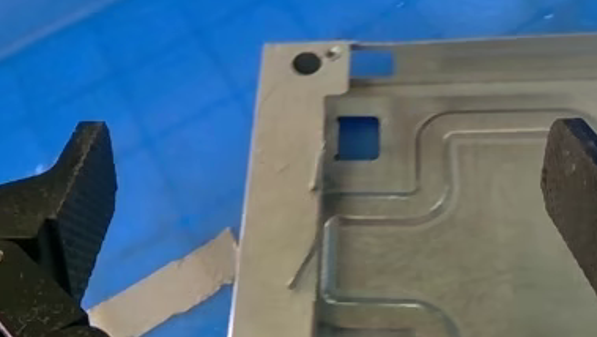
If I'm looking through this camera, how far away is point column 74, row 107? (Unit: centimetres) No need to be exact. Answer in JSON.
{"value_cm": 31}

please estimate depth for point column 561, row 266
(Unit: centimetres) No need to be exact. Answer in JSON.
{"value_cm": 23}

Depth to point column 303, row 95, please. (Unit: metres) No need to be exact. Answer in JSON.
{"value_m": 0.24}

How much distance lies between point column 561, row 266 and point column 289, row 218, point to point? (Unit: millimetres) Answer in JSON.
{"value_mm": 91}

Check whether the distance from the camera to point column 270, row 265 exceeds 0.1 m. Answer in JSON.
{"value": true}

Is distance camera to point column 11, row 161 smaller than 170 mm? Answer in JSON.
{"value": false}

